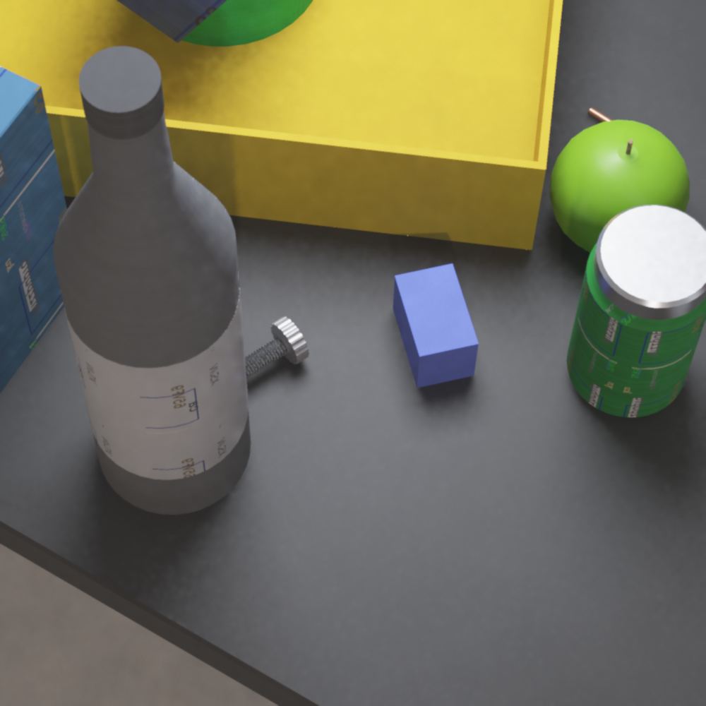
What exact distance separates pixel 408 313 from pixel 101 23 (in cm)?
26.6

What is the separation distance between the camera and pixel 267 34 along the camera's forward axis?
3.616 feet

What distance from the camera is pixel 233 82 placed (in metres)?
1.089

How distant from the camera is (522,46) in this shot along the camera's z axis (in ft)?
3.621

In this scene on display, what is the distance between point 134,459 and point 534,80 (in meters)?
0.334

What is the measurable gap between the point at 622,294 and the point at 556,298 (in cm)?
12.8

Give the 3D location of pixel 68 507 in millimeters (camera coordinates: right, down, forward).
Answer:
(-139, 76, 967)

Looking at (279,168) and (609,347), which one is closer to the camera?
(609,347)

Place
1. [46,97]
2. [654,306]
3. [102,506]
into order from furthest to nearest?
[46,97], [102,506], [654,306]

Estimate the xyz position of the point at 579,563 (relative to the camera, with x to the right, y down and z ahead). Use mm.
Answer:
(109, 102, 956)

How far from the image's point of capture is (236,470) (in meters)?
0.962

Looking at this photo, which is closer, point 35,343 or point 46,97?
point 35,343

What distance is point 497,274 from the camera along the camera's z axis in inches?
40.73

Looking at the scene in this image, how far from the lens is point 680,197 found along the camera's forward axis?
100.1 centimetres

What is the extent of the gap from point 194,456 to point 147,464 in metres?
0.023

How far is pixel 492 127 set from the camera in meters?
1.077

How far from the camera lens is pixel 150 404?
86.4 centimetres

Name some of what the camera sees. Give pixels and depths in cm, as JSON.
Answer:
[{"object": "block", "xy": [435, 325], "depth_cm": 98.1}, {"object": "bottle", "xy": [152, 301], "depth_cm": 79.6}]
